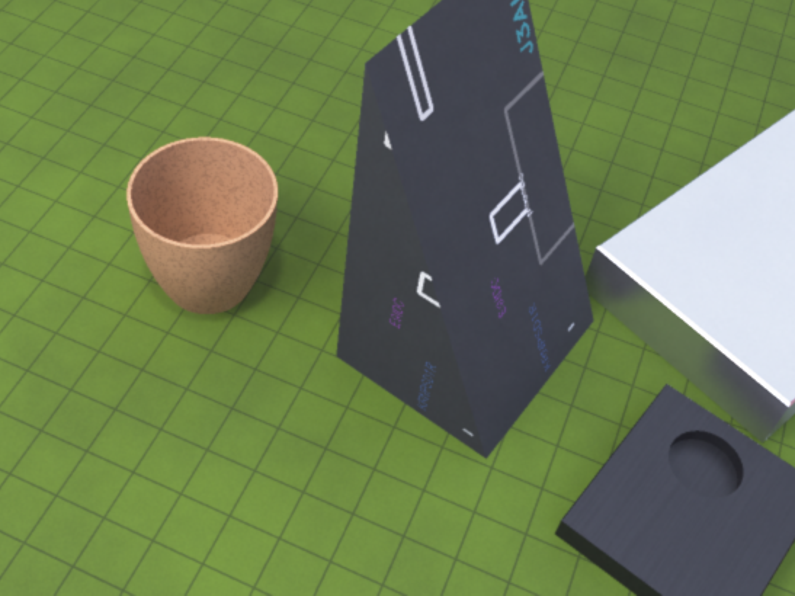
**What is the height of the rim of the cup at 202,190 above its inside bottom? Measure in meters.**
0.04

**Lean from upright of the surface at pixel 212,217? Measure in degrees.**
16

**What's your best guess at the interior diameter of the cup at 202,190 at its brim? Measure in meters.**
0.05

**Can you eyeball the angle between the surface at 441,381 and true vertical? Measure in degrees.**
0

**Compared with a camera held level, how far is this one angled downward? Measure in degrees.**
53

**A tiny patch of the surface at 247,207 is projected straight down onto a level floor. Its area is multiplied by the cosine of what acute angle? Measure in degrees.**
79

